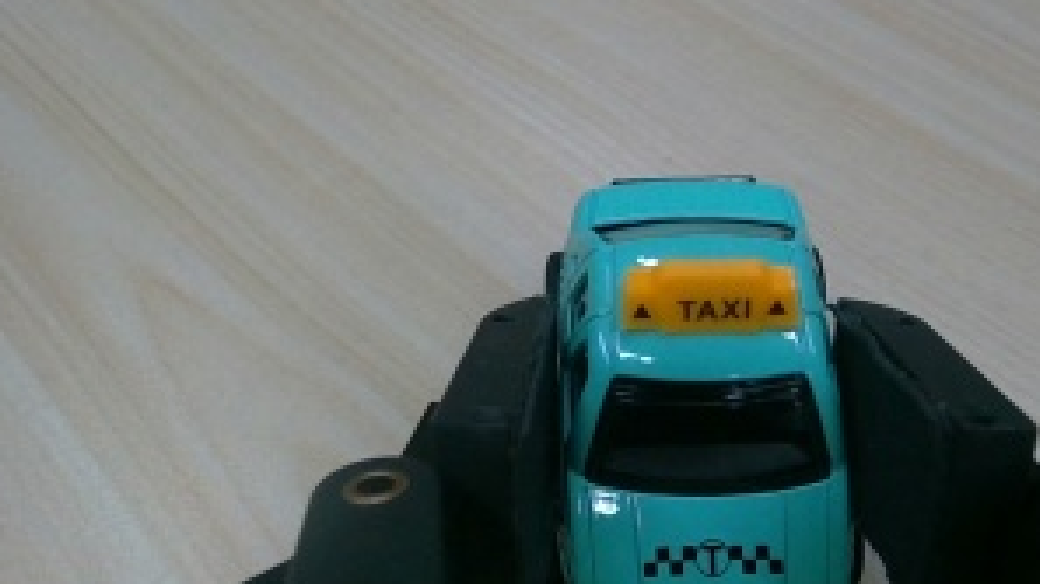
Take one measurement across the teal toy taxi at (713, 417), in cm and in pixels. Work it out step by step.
Actual size ≈ 2.8 cm
Edges: (565, 425), (838, 411)
Apparent size = √((838 − 565)² + (425 − 411)²) = 273 px
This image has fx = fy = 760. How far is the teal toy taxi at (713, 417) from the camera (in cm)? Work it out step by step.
Depth = focal length × actual size / apparent size = 760 × 2.8 / 273 = 7.8 cm
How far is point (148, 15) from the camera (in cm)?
17.3
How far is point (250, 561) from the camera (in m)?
0.112
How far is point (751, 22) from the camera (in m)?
0.171
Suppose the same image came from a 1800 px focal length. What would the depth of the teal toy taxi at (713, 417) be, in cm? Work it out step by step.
Depth = focal length × actual size / apparent size = 1800 × 2.8 / 273 = 18.5 cm
